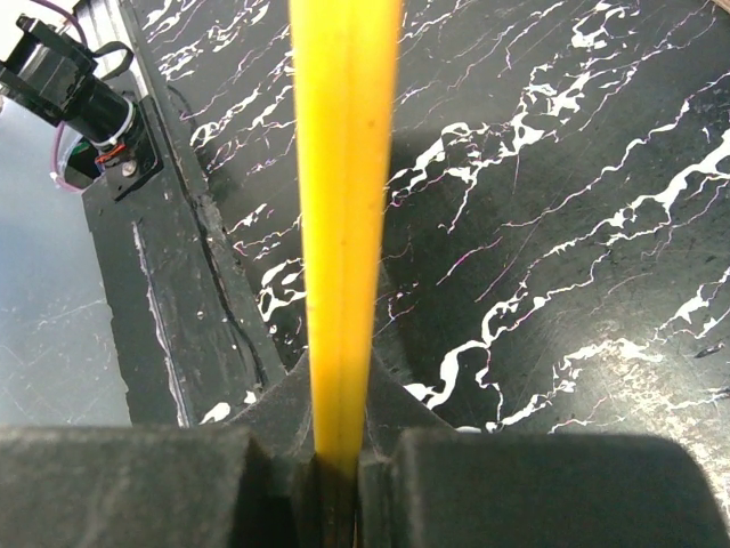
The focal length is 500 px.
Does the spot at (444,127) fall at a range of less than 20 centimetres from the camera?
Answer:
No
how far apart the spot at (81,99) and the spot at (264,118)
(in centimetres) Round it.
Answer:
approx 20 centimetres
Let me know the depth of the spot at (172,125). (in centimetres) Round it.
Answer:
It's 53 centimetres away.
